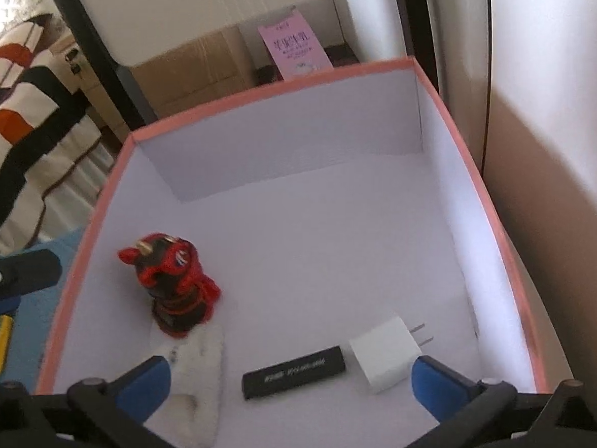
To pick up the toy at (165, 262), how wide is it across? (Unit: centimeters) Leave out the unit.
5.1
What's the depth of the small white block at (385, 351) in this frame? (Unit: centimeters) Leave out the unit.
25.4
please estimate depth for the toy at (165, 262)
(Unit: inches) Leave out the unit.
11.6
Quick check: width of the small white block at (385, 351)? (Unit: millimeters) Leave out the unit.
42
